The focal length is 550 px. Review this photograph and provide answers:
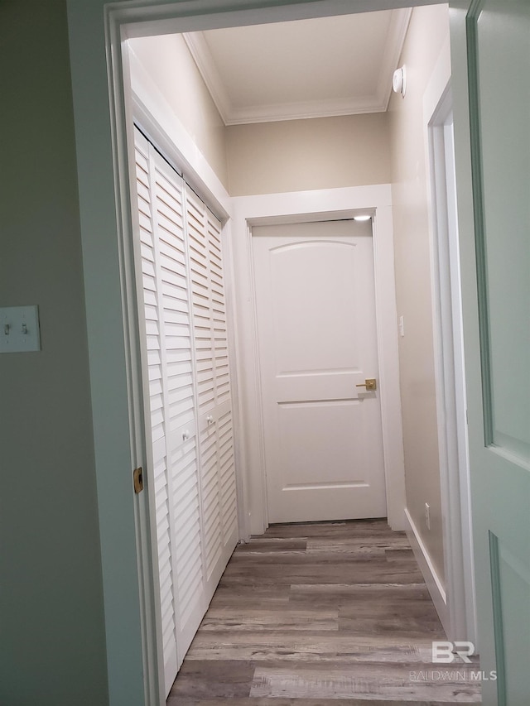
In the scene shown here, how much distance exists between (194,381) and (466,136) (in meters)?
1.64

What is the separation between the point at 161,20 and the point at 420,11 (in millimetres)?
1475

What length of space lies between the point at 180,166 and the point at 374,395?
1.97m

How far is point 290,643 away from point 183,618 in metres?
0.44

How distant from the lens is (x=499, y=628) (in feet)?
3.52

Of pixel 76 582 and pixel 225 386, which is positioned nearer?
pixel 76 582

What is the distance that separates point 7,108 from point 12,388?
634 millimetres

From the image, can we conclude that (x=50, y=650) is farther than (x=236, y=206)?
No

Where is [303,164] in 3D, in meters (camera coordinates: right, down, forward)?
(0.24, -1.17, 3.42)

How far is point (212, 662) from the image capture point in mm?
2092

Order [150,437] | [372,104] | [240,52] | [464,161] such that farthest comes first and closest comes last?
1. [372,104]
2. [240,52]
3. [150,437]
4. [464,161]

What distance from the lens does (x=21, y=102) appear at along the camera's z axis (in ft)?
4.06

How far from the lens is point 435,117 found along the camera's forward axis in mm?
2035

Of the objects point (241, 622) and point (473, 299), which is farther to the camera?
point (241, 622)

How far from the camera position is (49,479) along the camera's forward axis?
4.14 ft

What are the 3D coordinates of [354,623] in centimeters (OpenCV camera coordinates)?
(38, 114, 232)

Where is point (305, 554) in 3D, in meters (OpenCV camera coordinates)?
(0.23, 1.15, 3.15)

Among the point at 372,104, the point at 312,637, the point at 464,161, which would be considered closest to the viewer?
the point at 464,161

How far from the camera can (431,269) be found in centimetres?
219

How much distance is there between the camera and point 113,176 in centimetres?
119

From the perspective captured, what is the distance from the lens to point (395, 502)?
3.43m

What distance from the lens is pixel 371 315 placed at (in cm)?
359

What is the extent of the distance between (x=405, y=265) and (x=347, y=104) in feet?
3.80
